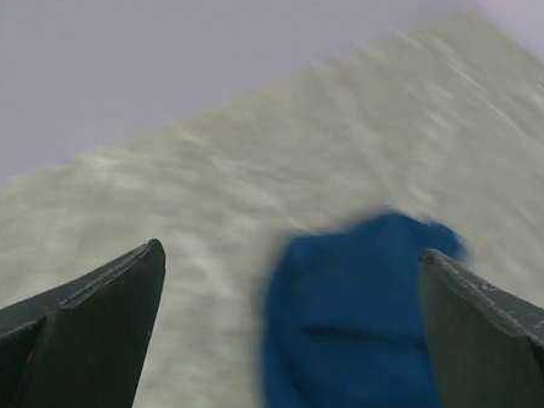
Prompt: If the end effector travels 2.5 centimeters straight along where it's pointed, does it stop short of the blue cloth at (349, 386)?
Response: Yes.

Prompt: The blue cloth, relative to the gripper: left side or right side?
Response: right

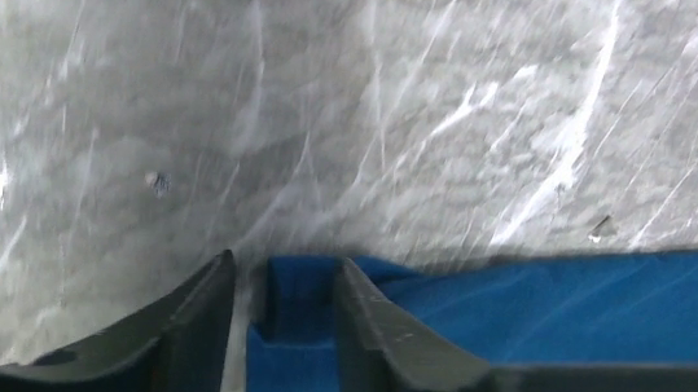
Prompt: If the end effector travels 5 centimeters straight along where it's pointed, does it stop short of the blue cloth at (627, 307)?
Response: No.

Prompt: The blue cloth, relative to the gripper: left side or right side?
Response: right

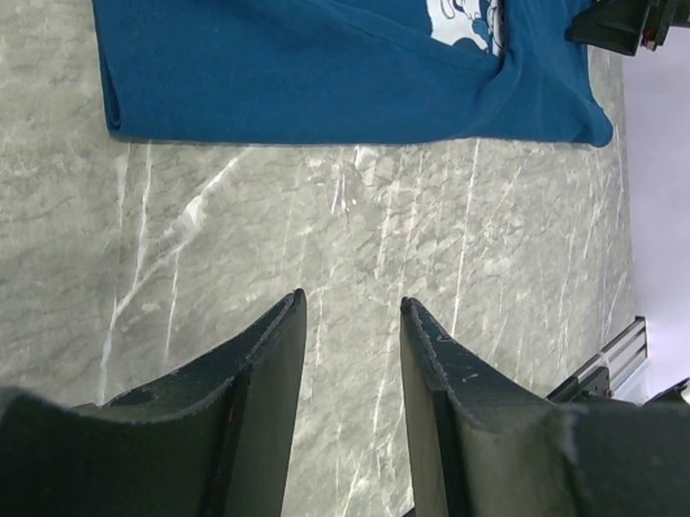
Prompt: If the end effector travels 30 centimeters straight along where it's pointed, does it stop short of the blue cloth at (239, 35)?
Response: No.

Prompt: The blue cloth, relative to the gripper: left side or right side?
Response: left

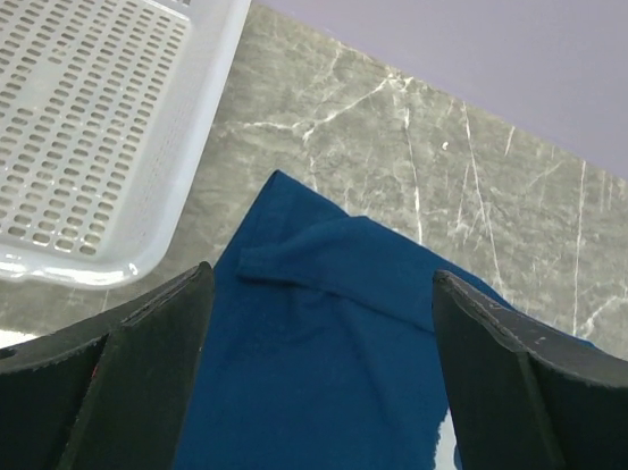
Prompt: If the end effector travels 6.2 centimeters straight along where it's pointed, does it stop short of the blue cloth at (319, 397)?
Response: No.

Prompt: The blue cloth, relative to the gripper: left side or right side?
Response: left

